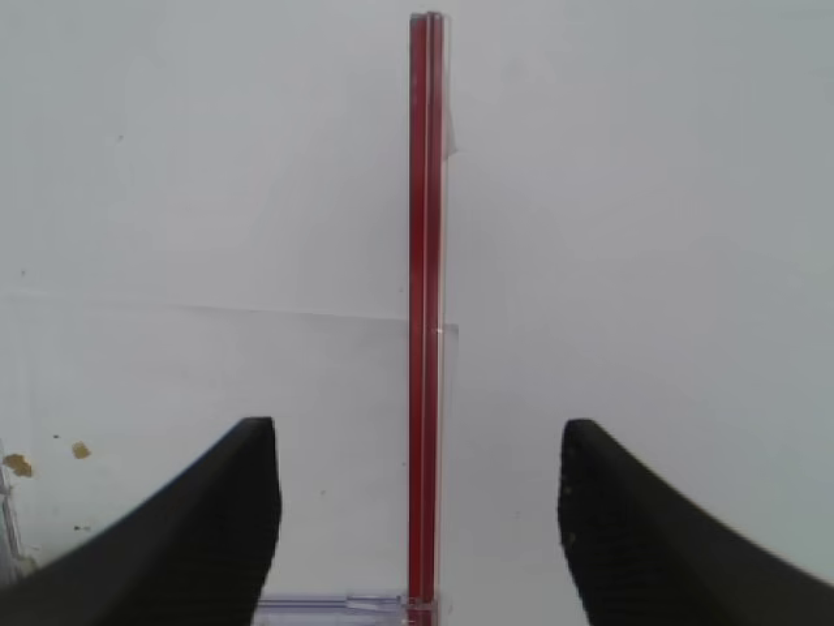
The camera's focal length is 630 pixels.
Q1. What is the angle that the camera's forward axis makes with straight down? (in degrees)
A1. 18°

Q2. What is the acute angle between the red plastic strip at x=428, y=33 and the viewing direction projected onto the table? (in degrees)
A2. 0°

